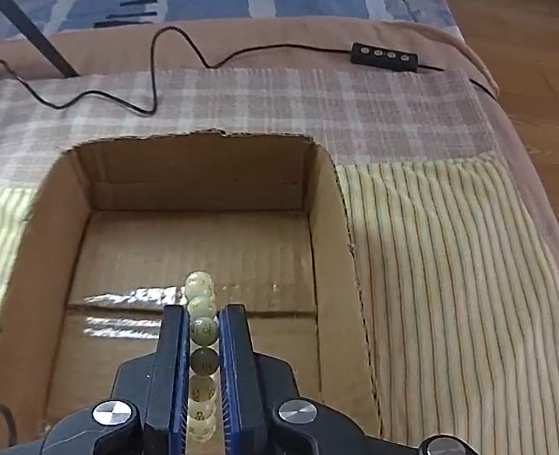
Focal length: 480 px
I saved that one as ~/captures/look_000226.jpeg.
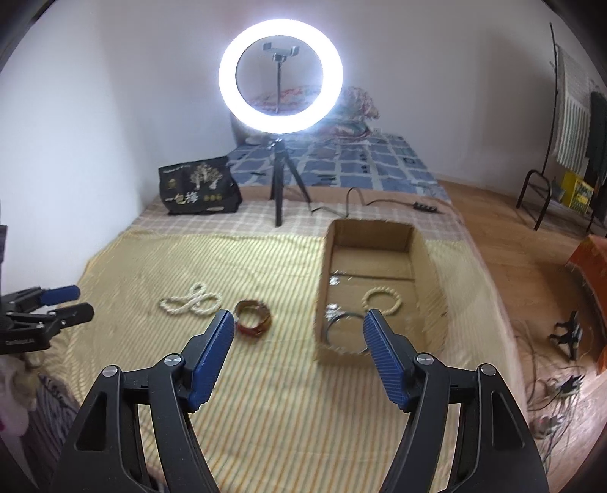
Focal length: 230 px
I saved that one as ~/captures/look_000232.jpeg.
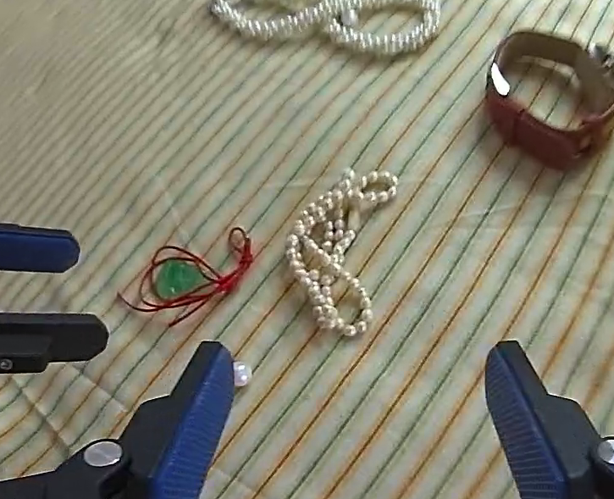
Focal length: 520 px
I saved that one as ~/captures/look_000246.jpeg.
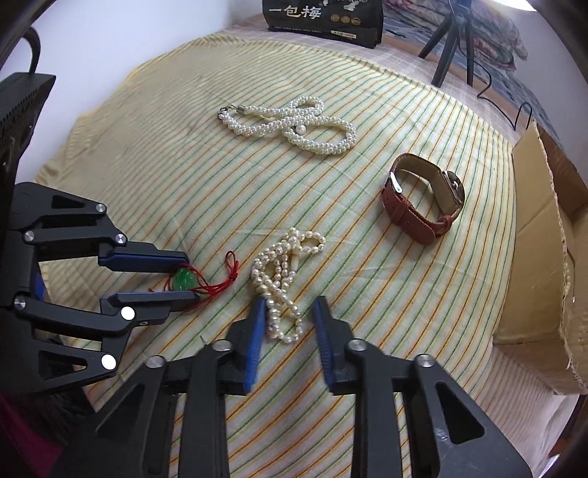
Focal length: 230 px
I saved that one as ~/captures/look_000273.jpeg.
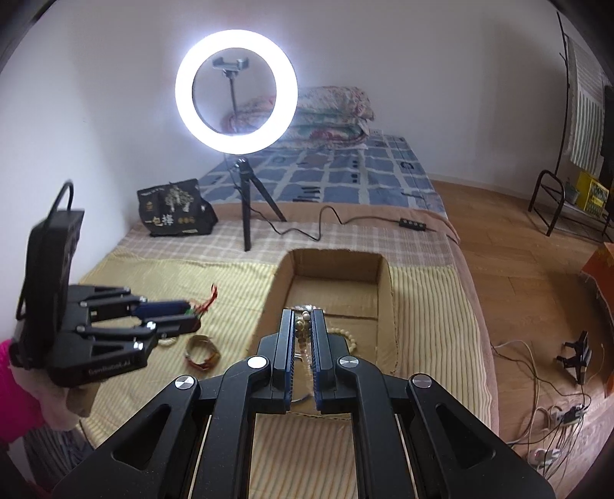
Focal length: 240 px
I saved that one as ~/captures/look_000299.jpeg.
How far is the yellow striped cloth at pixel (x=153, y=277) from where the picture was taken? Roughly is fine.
The camera sees the yellow striped cloth at pixel (x=153, y=277) at a depth of 474 millimeters.

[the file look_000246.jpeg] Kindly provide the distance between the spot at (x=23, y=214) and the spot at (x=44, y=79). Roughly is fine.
The distance separating the spot at (x=23, y=214) and the spot at (x=44, y=79) is roughly 96 millimeters.

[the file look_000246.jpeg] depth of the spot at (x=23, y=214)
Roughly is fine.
The spot at (x=23, y=214) has a depth from the camera of 238 millimeters.

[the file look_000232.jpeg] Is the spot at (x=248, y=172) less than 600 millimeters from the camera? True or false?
false

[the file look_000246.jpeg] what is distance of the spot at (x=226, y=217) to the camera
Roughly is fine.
The distance from the camera to the spot at (x=226, y=217) comes out to 210 millimeters.

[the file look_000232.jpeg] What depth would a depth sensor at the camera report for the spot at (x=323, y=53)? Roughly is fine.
The distance between the lens and the spot at (x=323, y=53) is 311 millimeters.

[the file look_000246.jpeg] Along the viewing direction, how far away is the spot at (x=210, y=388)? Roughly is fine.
From the lens, the spot at (x=210, y=388) is about 104 millimeters away.

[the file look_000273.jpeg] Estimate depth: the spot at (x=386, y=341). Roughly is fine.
The spot at (x=386, y=341) appears at a camera distance of 109 millimeters.

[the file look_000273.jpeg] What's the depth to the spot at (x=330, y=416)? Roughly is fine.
Along the camera's viewing axis, the spot at (x=330, y=416) is 95 millimeters out.

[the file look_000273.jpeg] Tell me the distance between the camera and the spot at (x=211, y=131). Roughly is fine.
Seen from the camera, the spot at (x=211, y=131) lies at a depth of 177 millimeters.

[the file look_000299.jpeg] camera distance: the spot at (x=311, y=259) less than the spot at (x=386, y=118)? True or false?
true

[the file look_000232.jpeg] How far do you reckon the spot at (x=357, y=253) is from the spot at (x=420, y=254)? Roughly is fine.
The distance separating the spot at (x=357, y=253) and the spot at (x=420, y=254) is roughly 122 millimeters.

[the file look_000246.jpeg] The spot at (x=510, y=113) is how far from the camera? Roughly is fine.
The distance between the lens and the spot at (x=510, y=113) is 181 millimeters.

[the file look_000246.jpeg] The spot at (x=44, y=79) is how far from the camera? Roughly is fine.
The spot at (x=44, y=79) is at a depth of 279 millimeters.

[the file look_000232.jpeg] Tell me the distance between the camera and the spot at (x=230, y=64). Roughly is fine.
The spot at (x=230, y=64) is at a depth of 352 millimeters.

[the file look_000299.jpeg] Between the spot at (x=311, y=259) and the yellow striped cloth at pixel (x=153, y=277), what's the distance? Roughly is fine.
The spot at (x=311, y=259) and the yellow striped cloth at pixel (x=153, y=277) sit about 374 millimeters from each other.

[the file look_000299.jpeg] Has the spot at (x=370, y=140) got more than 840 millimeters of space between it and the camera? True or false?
true

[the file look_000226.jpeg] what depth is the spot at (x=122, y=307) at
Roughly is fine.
From the lens, the spot at (x=122, y=307) is about 277 millimeters away.

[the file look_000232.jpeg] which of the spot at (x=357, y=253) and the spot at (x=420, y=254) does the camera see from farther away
Depth comparison of the spot at (x=357, y=253) and the spot at (x=420, y=254): the farther is the spot at (x=357, y=253).

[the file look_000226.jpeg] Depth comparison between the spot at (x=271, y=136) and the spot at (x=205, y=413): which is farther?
Between the spot at (x=271, y=136) and the spot at (x=205, y=413), the greater distance from the camera belongs to the spot at (x=271, y=136).

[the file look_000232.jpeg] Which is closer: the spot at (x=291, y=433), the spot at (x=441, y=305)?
Comparing how far the spot at (x=291, y=433) and the spot at (x=441, y=305) are from the camera, the nearer is the spot at (x=291, y=433).

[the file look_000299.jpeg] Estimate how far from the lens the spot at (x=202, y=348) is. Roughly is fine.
The z-distance from the camera to the spot at (x=202, y=348) is 339 millimeters.

